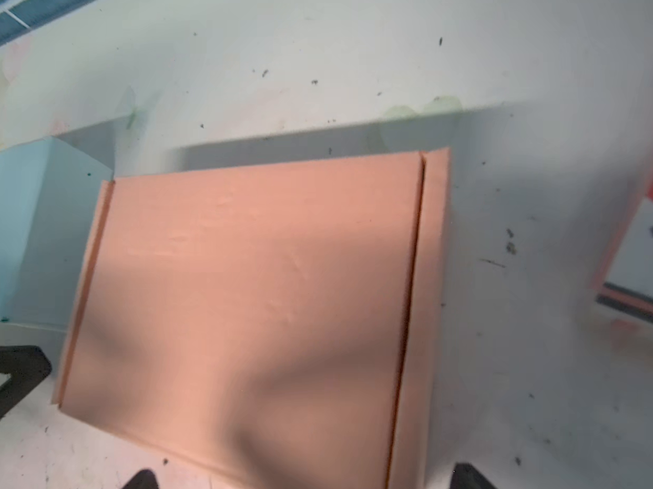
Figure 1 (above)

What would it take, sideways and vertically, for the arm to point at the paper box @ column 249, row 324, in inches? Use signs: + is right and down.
[-0.6, -0.8]
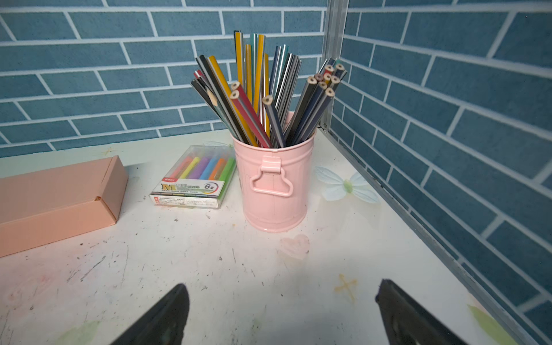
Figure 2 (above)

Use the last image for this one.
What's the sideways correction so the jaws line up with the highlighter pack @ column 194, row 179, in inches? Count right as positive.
-5.2
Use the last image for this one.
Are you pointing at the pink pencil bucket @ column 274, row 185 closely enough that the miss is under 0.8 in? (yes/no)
yes
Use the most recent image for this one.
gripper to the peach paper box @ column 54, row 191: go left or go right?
left
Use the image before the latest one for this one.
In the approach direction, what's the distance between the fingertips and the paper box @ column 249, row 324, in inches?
1.6
